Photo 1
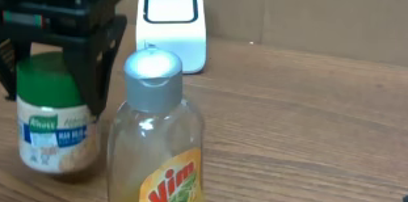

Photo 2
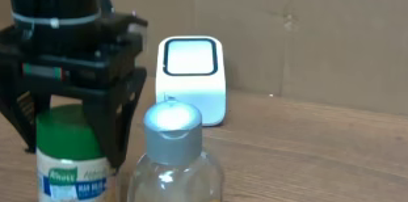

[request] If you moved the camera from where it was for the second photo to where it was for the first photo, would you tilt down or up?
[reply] Down.
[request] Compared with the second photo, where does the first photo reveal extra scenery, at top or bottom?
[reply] Bottom.
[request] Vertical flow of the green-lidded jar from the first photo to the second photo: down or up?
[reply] Down.
